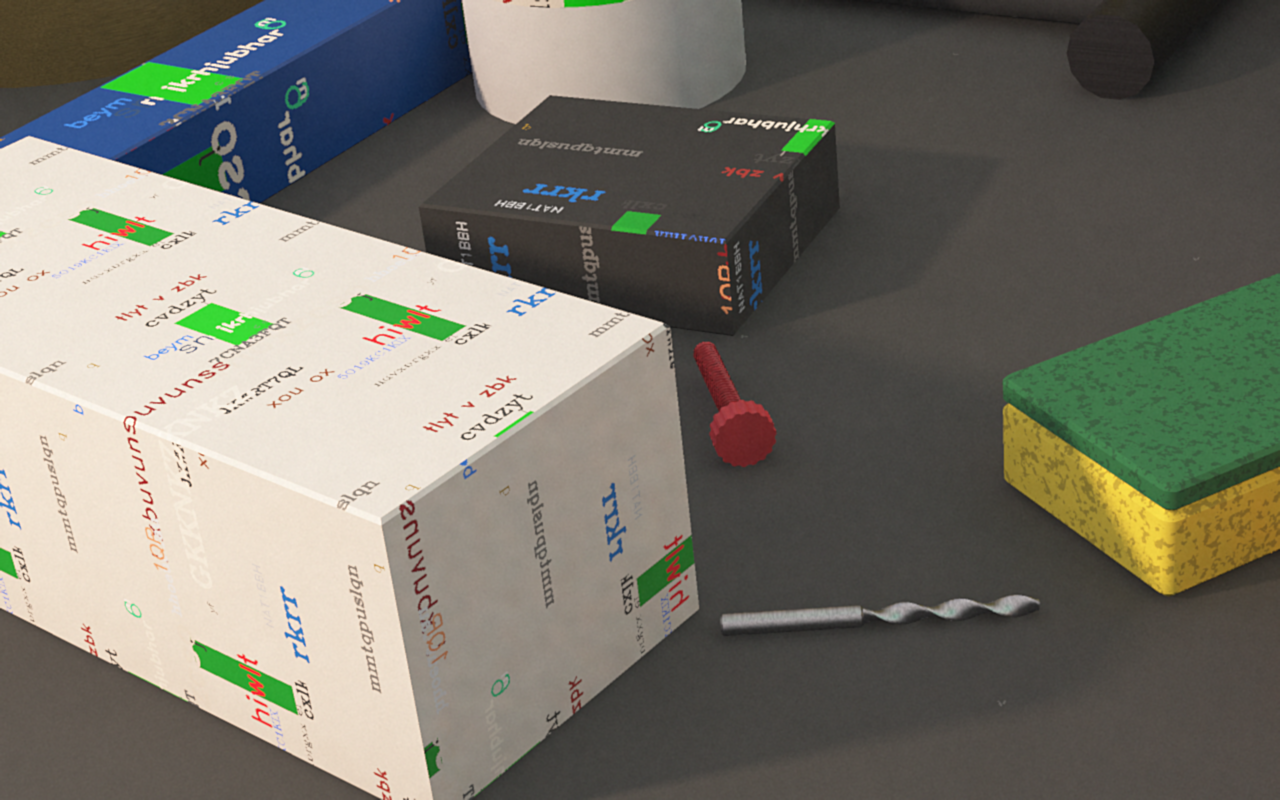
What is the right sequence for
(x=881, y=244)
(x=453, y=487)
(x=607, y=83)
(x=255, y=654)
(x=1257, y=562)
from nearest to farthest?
(x=453, y=487) → (x=255, y=654) → (x=1257, y=562) → (x=881, y=244) → (x=607, y=83)

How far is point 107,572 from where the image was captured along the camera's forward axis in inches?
17.32

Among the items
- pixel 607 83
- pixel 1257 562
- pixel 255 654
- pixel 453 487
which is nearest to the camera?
pixel 453 487

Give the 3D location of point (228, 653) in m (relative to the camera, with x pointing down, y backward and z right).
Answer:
(0.049, -0.423, -0.079)

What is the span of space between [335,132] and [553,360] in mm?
283

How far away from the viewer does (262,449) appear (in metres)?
0.39

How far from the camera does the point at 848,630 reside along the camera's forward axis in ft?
1.46

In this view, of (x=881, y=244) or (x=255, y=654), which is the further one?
(x=881, y=244)

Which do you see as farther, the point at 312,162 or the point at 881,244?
the point at 312,162

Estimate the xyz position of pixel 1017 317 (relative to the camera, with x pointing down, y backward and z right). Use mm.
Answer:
(-21, -548, 94)

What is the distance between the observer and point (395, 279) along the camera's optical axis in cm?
44.7

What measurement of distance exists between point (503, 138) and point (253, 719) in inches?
8.93

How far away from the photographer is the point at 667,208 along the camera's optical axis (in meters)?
0.56

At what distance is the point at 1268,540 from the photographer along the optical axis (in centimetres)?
44.7

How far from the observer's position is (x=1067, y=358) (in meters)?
0.47

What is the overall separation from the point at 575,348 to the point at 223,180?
0.25 meters

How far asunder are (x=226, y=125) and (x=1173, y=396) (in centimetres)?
29.9

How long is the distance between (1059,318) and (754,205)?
8.1 cm

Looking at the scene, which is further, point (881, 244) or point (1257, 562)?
point (881, 244)

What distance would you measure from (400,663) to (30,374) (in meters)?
0.10

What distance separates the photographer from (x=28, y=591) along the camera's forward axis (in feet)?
1.53

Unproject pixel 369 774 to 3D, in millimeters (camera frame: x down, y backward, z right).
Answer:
(70, -410, -50)

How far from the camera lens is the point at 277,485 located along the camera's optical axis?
38.4 centimetres
